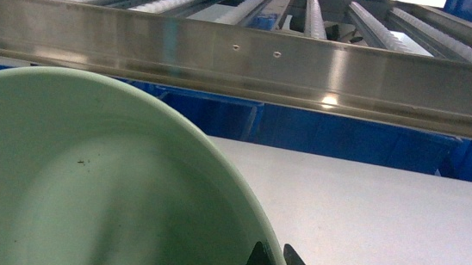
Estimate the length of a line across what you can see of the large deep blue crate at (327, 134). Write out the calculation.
Actual span ≈ 45.7 cm
Endpoints: (260, 123), (446, 156)
Span in the image = sqrt((446 - 260)^2 + (156 - 123)^2) = 189 px
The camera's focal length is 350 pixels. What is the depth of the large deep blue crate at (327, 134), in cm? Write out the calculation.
Depth = focal length * actual span / span in the image = 350 * 45.7 / 189 = 84.6 cm
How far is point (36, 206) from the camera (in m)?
0.12
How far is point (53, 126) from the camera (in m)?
0.10
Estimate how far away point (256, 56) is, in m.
0.48
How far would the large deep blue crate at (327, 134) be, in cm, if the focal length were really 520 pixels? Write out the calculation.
Depth = focal length * actual span / span in the image = 520 * 45.7 / 189 = 125.7 cm
